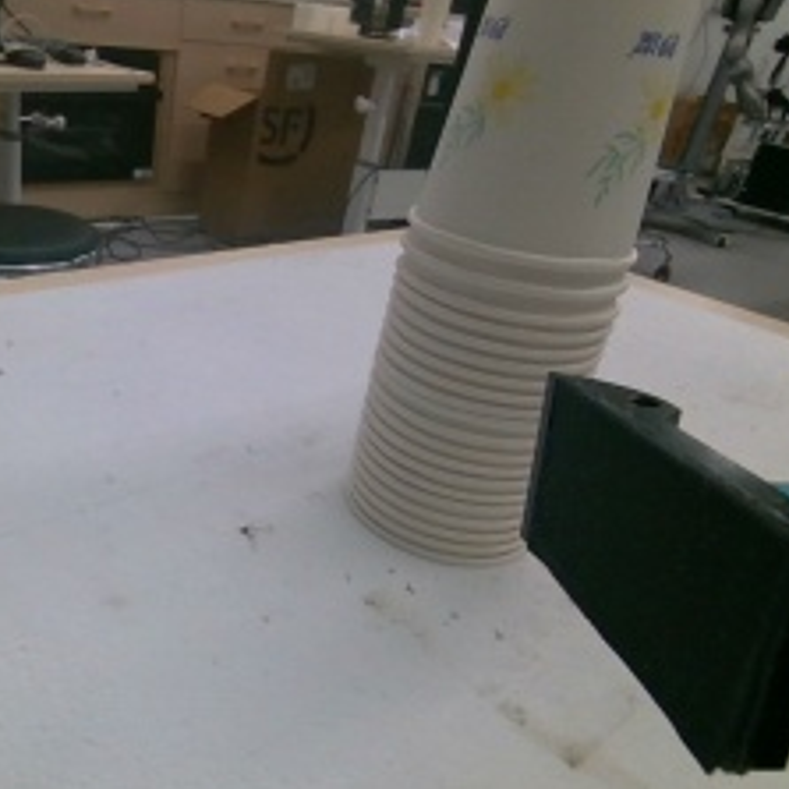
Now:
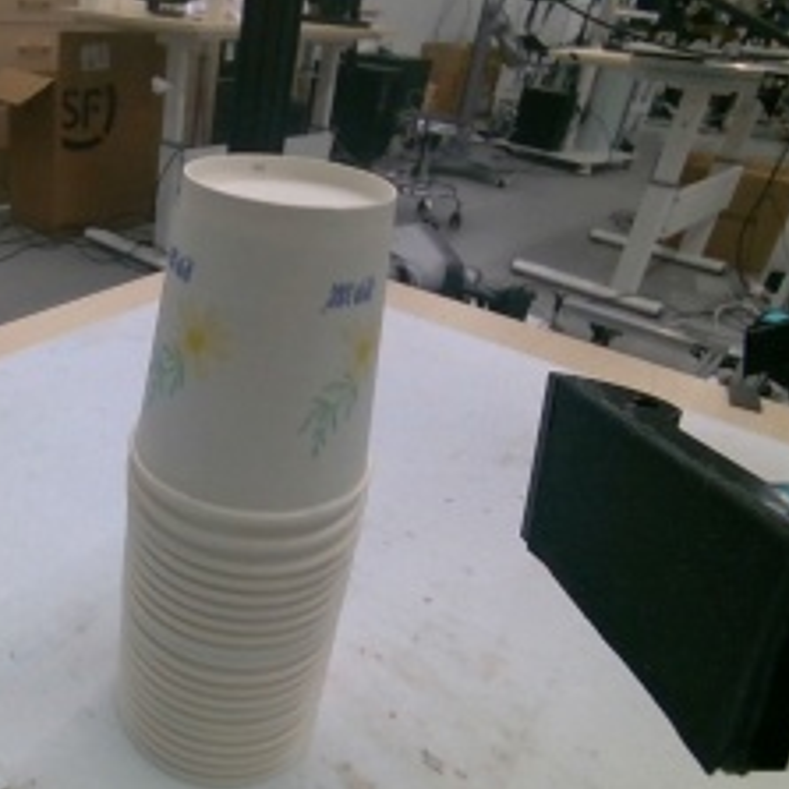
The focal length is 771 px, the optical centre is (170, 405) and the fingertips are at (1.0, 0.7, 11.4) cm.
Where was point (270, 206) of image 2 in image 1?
out of view
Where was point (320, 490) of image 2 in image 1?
[596, 243]
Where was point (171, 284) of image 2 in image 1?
[483, 44]
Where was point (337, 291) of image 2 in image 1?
[645, 39]
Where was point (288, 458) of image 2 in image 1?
[571, 204]
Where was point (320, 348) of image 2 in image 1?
[618, 95]
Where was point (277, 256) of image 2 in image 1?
[590, 5]
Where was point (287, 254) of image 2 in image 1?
[599, 2]
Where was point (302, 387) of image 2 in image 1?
[595, 133]
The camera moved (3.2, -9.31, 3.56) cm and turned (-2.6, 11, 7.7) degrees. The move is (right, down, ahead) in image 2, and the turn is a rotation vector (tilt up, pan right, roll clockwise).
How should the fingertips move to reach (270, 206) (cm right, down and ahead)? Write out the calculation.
Same point in image 1: out of view, so can't triangulate
Depth ≈ 17.0 cm
Right of the camera = (x - centre x) * depth / focal length = (270 - 170) * 17.0 / 771 = 2.2 cm
Down from the camera = (y - centre y) * depth / focal length = (206 - 405) * 17.0 / 771 = -4.4 cm
Offset = (right, down, depth) - fingertips = (2.2, -4.4, 17.0) - (1.0, 0.7, 11.4) = (1.2, -5.1, 5.6) cm
Between the fingers? no
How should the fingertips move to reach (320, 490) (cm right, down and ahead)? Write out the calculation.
Same point in image 1: (596, 243)
Lens distortion: small
Without the rotation = (596, 243) rotated by (2.6, -11, -7.7) degrees = (398, 178)
Parallax in y = 178 - 490 = -312 px
Pixels from centre = 178 - 405 = -227 px
Depth = (focal length * move down - pixels from centre * move ahead) / parallax = (771 * (-9.31) - (-227) * 3.56) / (-312) = (-7178.01 - (-808.12)) / (-312) = -6369.89 / (-312) = 20.4 cm
Right of the camera = (x - centre x) * depth / focal length = (320 - 170) * 20.4 / 771 = 4.0 cm
Down from the camera = (y - centre y) * depth / focal length = (490 - 405) * 20.4 / 771 = 2.2 cm
Offset = (right, down, depth) - fingertips = (4.0, 2.2, 20.4) - (1.0, 0.7, 11.4) = (3.0, 1.5, 9.0) cm
Between the fingers? no
